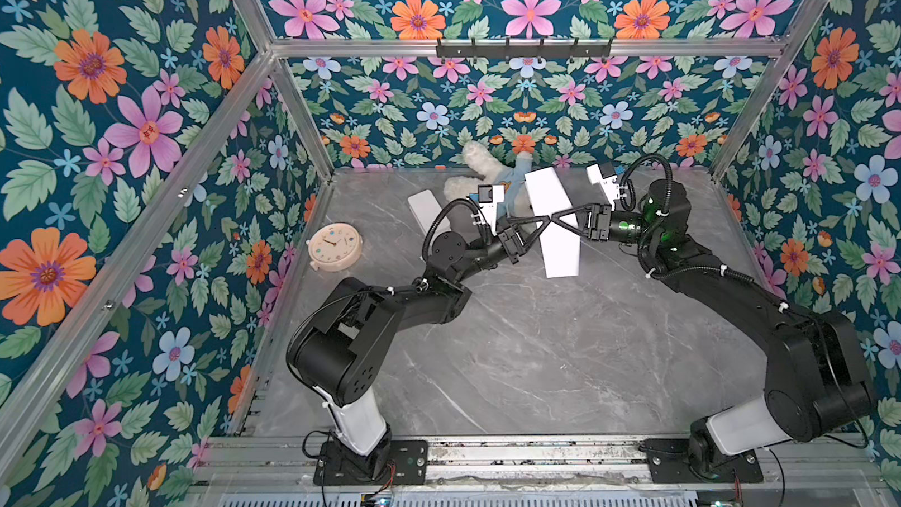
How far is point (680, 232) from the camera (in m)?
0.67
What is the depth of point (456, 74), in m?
1.02
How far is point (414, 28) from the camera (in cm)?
92.7
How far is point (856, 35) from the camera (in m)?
0.79
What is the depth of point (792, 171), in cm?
96.1
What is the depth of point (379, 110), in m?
1.10
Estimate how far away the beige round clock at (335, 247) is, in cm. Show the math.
True size ≈ 14.3 cm
Edge pixels: (307, 247), (363, 247)
Size in pixels = 363 − 307 = 56 px
Focal length ≈ 410 px
Distance = focal length × true size / size in pixels = 410 × 14.3 / 56 = 104.7 cm
